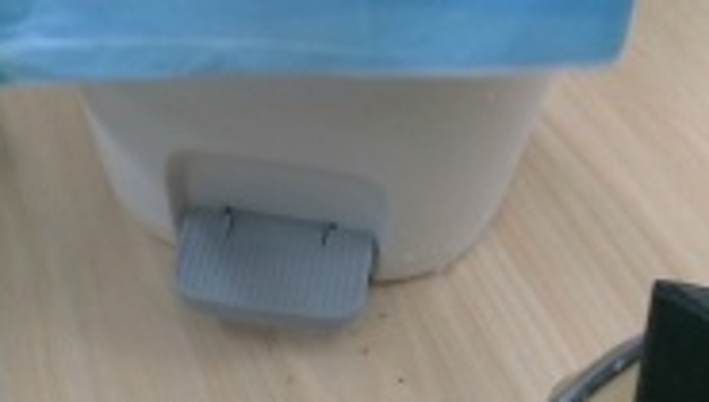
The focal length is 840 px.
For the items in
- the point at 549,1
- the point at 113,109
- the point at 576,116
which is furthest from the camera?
the point at 576,116

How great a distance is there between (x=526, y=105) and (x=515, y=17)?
0.122 m

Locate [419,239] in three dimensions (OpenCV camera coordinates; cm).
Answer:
(2.2, 1.4, 29.6)

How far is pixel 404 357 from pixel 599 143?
0.138 meters

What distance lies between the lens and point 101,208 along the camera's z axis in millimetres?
335

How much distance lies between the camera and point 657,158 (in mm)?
372

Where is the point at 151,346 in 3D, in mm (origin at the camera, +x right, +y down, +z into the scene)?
(-75, 54, 297)

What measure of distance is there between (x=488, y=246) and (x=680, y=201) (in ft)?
0.274

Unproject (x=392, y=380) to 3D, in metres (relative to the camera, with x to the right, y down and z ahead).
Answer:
(0.013, 0.064, 0.296)

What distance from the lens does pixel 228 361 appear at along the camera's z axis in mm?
296

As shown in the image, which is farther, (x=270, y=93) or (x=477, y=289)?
(x=477, y=289)

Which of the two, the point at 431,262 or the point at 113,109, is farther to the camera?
the point at 431,262

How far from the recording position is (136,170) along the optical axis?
28.7 centimetres

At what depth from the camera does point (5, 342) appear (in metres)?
0.294

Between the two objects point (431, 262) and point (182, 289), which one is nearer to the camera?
point (182, 289)

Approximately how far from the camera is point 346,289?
0.283m

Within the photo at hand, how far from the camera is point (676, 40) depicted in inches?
16.50

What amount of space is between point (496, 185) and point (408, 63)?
15.3 cm

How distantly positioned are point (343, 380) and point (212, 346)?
0.049 meters

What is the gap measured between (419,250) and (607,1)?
0.561ft

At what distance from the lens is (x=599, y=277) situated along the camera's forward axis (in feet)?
1.087

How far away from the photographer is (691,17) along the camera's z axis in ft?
1.411

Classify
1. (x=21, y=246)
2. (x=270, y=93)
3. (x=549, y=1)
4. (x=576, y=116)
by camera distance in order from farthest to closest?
(x=576, y=116) → (x=21, y=246) → (x=270, y=93) → (x=549, y=1)
